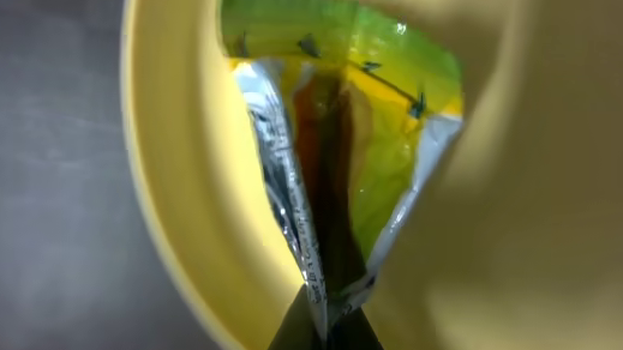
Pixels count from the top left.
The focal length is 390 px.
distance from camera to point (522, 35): 104 millimetres
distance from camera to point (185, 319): 127 millimetres
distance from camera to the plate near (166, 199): 108 millimetres
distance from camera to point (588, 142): 112 millimetres
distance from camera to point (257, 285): 119 millimetres
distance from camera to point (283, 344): 64 millimetres
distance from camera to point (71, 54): 104 millimetres
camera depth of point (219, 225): 114 millimetres
